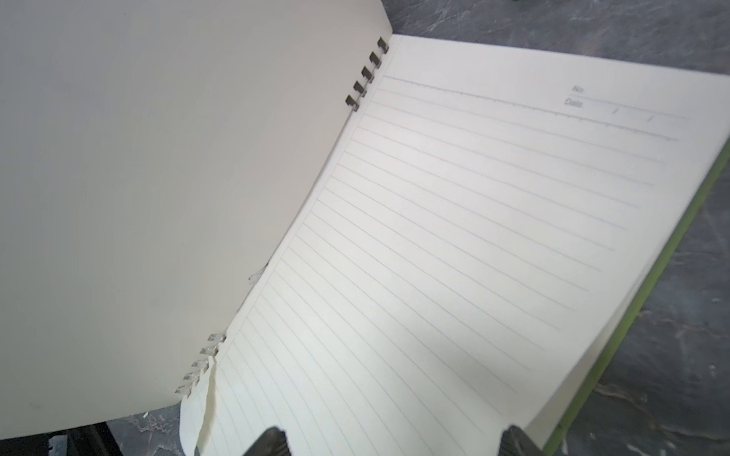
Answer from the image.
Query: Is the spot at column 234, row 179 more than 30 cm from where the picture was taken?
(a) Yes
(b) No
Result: b
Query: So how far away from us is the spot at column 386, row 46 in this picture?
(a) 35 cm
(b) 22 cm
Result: b
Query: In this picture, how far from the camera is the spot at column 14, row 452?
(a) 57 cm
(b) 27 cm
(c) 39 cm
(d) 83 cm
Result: b
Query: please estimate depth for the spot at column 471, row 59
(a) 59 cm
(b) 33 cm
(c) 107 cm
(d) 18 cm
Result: d
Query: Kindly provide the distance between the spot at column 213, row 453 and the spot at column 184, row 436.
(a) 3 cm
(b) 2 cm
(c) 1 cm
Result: a
